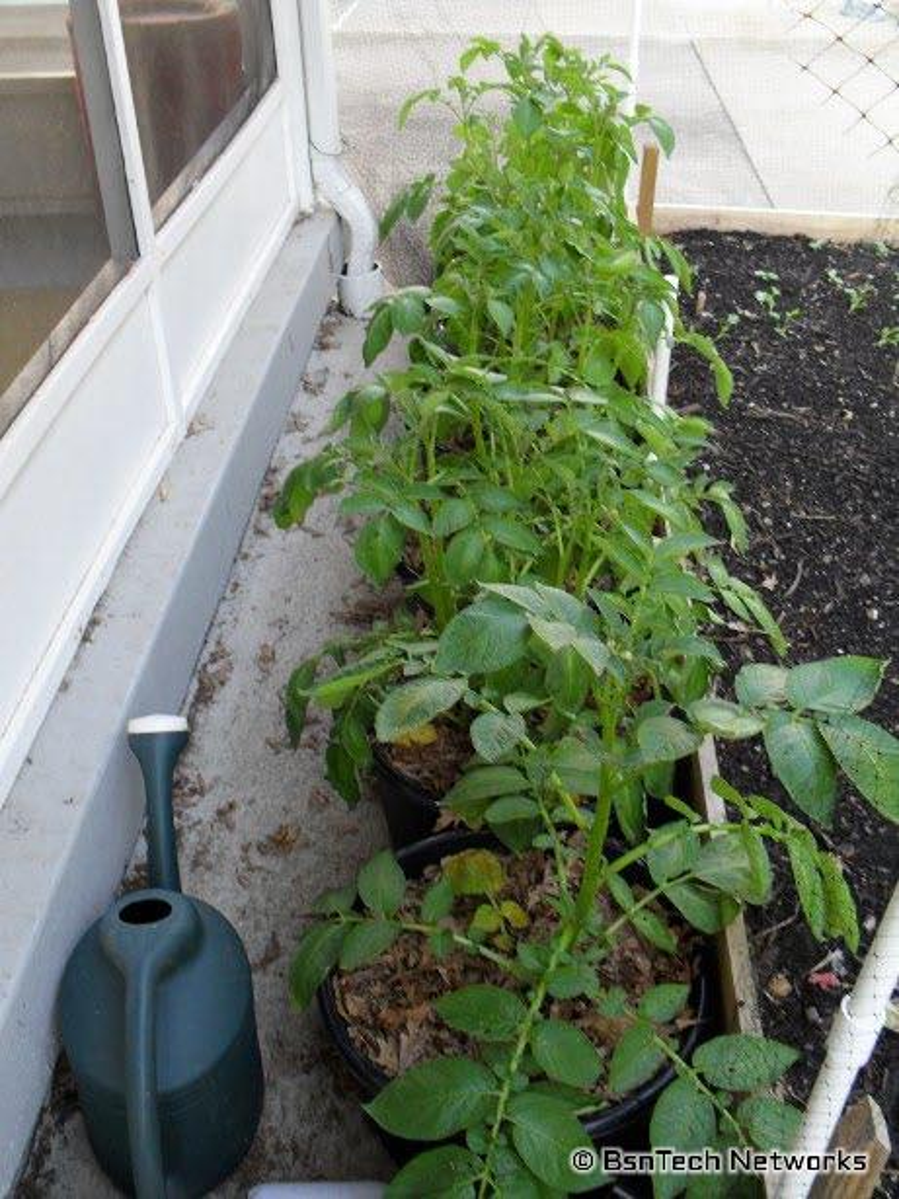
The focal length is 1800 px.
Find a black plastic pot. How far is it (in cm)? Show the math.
Location: (402, 802)
Endpoints: (375, 743), (420, 839)
Size in the image = sqrt((420 - 375)^2 + (839 - 743)^2) = 106 px
Physical size ≈ 11.4 cm
Distance from the camera = focal length * physical size / size in the image = 1800 * 11.4 / 106 = 193.6 cm
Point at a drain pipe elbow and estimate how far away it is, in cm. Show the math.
Location: (353, 234)
Endpoints: (332, 154), (367, 312)
Size in the image = sqrt((367 - 332)^2 + (312 - 154)^2) = 162 px
Physical size ≈ 29.3 cm
Distance from the camera = focal length * physical size / size in the image = 1800 * 29.3 / 162 = 325.6 cm
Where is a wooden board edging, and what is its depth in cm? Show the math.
Location: (736, 932)
Endpoints: (704, 741), (747, 1030)
Size in the image = sqrt((747 - 704)^2 + (1030 - 741)^2) = 292 px
Physical size ≈ 28.7 cm
Distance from the camera = focal length * physical size / size in the image = 1800 * 28.7 / 292 = 176.9 cm
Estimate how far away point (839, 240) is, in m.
3.542
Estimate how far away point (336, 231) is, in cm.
326.0
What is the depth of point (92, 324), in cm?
211.0
